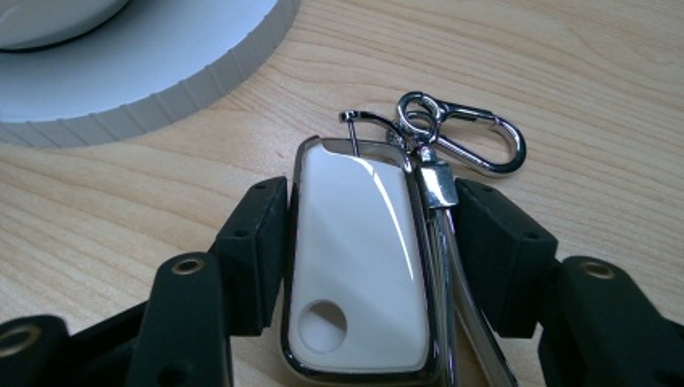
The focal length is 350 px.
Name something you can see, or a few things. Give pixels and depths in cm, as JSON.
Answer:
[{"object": "white key fob", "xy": [358, 266], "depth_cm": 7.6}, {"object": "metal clasp", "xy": [465, 133], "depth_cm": 12.5}]

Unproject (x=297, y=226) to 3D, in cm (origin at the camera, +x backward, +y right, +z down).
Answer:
(-8.1, -1.0, 0.8)

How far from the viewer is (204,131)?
0.127 meters

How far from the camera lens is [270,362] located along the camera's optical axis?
9.7cm

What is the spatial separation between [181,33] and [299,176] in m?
0.083

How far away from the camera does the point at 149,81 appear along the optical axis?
118 millimetres

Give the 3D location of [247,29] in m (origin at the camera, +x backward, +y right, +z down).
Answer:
(-0.126, -0.034, -0.059)

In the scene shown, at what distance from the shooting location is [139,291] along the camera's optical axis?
0.104 m

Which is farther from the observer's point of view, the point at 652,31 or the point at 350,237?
the point at 652,31

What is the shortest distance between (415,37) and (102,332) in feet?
0.463

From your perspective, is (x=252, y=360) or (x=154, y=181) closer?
(x=252, y=360)

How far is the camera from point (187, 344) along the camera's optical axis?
50 mm

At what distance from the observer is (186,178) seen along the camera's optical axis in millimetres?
119

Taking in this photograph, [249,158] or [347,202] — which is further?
[249,158]

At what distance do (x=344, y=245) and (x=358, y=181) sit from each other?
0.016 m

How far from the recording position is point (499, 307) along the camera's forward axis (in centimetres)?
7.3

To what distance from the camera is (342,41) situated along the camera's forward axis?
14.3 centimetres

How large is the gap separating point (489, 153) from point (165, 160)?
113mm
